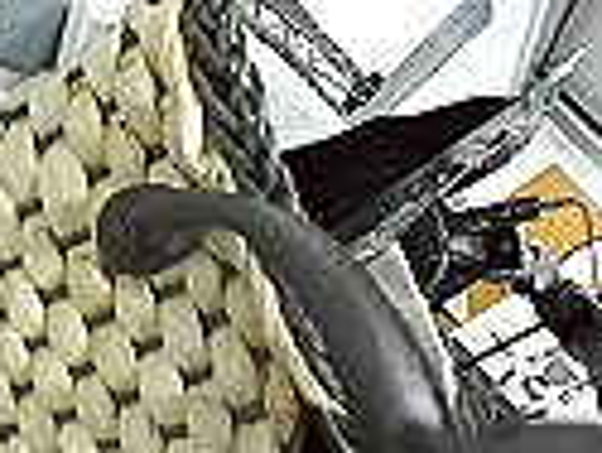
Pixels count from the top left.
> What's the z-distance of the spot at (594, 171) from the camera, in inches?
Somewhere near 133.0 inches.
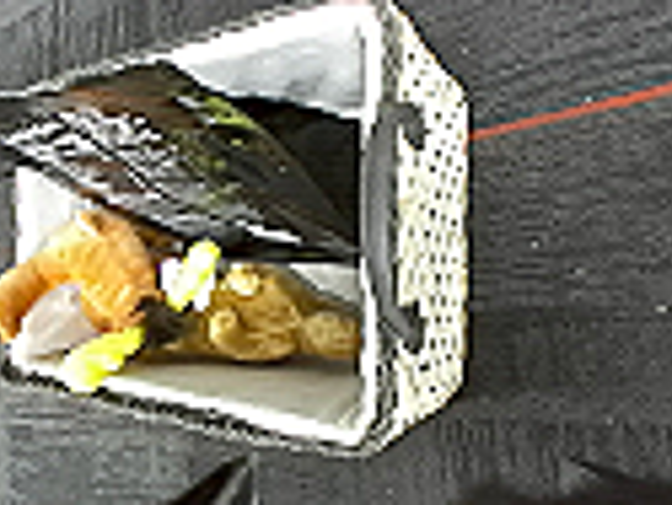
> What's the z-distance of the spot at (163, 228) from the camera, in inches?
Somewhere near 18.0 inches.
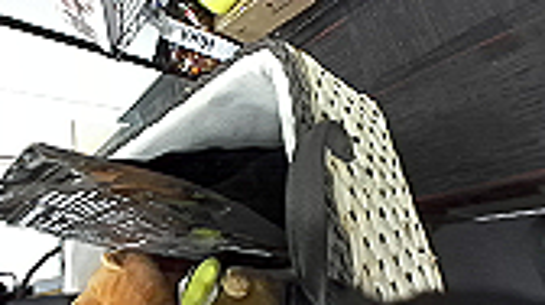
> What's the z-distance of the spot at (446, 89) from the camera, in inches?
Somewhere near 28.9 inches.
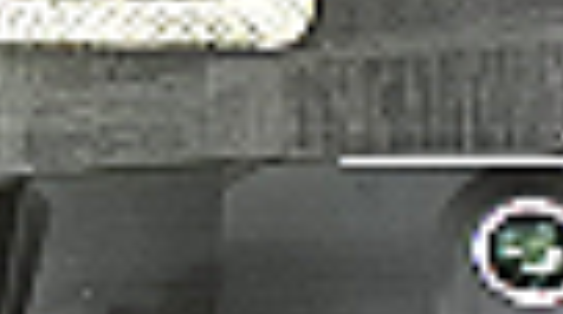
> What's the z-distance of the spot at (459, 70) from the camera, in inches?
Somewhere near 28.0 inches.
